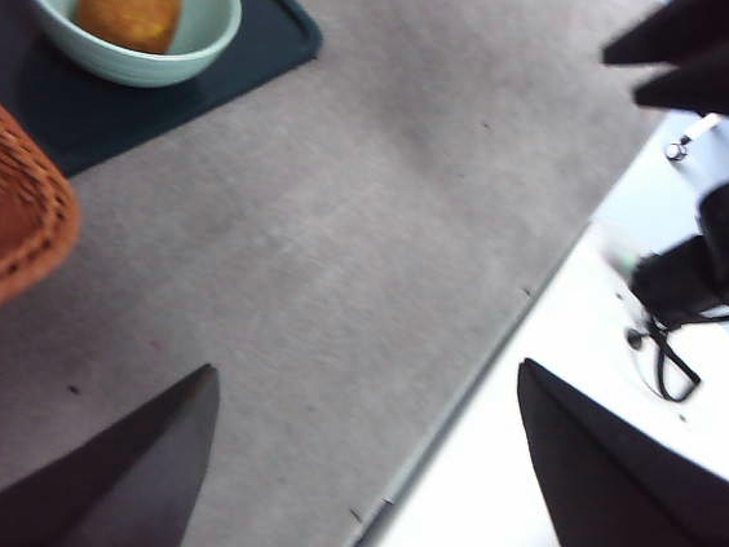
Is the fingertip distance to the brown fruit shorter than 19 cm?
no
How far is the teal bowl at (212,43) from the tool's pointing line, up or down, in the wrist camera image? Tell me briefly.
Looks like 5.6 cm up.
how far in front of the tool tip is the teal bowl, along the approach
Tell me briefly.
28.5 cm forward.
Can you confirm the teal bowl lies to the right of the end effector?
no
